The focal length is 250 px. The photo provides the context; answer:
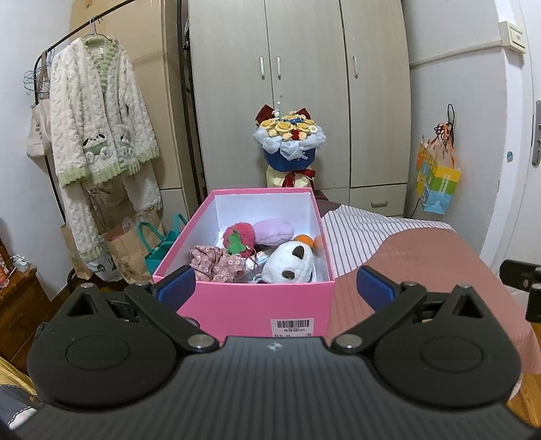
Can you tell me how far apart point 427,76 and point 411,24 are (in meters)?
0.329

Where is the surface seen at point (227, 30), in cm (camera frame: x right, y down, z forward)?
(-20.4, -79.7, 91.5)

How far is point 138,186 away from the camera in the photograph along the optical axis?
118.1 centimetres

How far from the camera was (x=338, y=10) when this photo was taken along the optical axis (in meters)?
0.880

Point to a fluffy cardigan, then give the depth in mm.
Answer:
(101, 122), 810 mm

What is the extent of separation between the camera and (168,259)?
30.4 cm

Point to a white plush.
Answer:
[287,264]

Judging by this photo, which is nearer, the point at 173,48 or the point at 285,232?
the point at 285,232

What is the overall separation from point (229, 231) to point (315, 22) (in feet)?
3.444

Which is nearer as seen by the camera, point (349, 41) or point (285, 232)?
point (285, 232)

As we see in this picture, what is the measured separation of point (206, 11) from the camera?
2.835 ft

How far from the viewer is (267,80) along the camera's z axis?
1.021 m

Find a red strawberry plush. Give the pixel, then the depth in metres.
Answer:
(238,237), 0.390 metres

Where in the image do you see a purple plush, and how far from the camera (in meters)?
[272, 230], 0.389 meters

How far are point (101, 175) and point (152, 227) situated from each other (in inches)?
15.76

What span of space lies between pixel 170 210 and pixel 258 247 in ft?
3.617

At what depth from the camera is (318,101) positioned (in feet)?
3.501

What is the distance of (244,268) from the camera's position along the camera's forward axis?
34.4cm

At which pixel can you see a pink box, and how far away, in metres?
(256,304), 0.261 metres

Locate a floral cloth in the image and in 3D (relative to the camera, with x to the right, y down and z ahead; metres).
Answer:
(216,264), at (-0.083, 0.082, 0.361)

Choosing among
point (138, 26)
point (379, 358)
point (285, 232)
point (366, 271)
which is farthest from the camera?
point (138, 26)

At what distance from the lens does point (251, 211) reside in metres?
0.531

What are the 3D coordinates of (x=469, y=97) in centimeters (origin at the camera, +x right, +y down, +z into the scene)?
(71.4, -40.5, 64.1)
